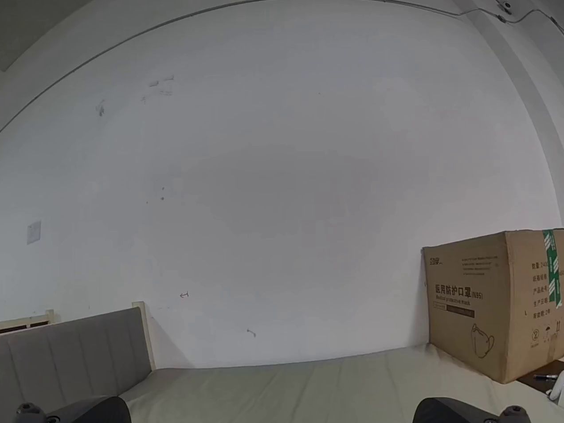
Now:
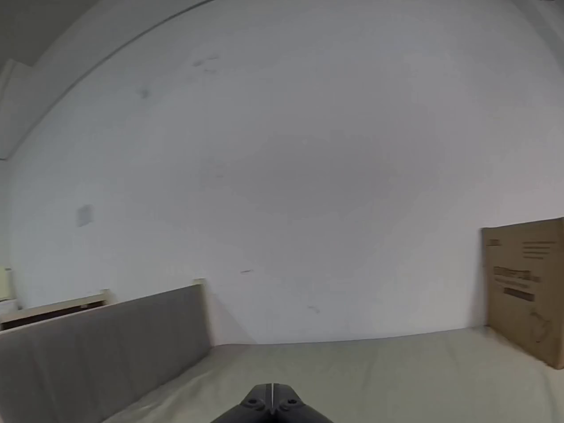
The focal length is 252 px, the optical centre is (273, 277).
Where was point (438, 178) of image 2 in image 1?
[377, 200]
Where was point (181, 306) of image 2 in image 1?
[118, 329]
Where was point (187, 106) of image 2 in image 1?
[137, 126]
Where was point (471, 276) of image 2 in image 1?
[413, 296]
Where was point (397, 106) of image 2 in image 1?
[339, 130]
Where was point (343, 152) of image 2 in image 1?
[282, 176]
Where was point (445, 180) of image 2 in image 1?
[385, 202]
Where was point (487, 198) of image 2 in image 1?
[429, 219]
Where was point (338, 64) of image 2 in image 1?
[285, 88]
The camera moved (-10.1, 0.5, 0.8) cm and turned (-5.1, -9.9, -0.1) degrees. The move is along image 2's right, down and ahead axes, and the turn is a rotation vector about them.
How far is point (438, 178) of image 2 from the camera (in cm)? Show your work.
Same point in image 1: (377, 200)
Lens distortion: too large to triangulate
Estimated depth ~ 102.7 cm
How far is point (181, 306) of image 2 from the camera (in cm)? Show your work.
Same point in image 1: (118, 329)
Lens distortion: too large to triangulate
Estimated depth ~ 113.9 cm
